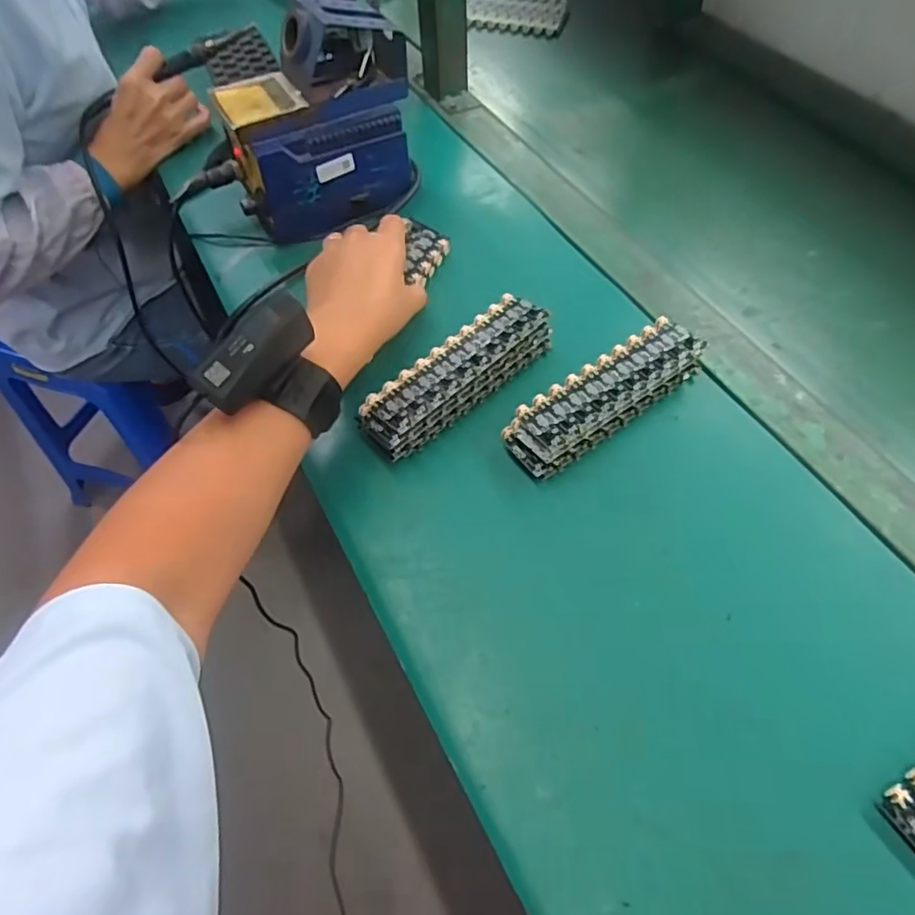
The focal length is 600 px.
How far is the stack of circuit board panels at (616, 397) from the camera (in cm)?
45.1
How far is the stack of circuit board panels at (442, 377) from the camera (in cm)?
46.4
